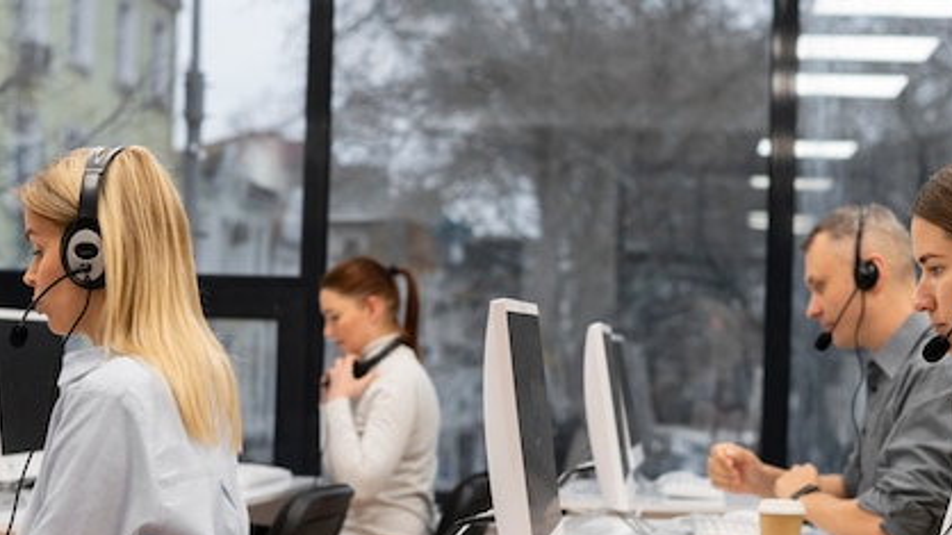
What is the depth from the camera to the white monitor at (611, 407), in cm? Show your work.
Edges: (597, 321), (628, 516)
Physical span parallel to the image plane: about 41.6 cm
Span in pixels = sqrt((628 - 597)^2 + (516 - 321)^2) = 197 px
Focal length: about 1600 px
Distance from the camera = focal length * physical span / span in pixels = 1600 * 41.6 / 197 = 337.9 cm
